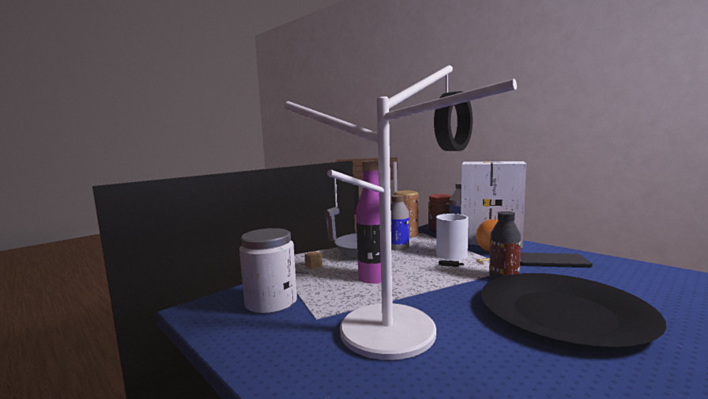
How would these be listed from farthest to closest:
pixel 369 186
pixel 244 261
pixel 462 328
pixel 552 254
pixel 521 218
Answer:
pixel 521 218 > pixel 552 254 > pixel 244 261 > pixel 462 328 > pixel 369 186

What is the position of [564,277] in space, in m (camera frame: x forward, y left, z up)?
(0.654, -0.378, -0.140)

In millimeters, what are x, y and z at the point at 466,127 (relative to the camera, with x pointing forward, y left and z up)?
(627, -194, 124)

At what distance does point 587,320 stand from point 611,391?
0.511 feet

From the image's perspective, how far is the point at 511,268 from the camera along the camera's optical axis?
67.1 cm

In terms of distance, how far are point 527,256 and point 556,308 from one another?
24.1cm

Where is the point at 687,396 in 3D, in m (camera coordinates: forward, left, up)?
(0.382, -0.349, -0.206)

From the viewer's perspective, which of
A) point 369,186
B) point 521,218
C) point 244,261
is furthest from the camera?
point 521,218

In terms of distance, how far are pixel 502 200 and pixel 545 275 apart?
0.248 meters

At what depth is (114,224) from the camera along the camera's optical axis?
0.861 metres

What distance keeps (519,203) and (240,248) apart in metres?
0.641

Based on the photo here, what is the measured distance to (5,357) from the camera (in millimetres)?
1785

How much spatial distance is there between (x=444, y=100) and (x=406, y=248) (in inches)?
21.17

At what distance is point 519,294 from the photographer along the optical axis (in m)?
0.621

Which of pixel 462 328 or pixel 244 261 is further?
pixel 244 261

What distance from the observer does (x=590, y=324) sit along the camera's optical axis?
51.9 cm

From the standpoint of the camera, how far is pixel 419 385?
414 millimetres

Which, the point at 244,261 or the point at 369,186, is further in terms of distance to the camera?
the point at 244,261

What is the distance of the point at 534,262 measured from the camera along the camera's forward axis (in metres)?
0.759

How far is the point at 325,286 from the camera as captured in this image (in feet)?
2.272

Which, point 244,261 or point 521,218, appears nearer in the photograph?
point 244,261

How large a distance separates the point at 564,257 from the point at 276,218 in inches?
31.57

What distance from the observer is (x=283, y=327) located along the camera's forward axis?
0.551 metres
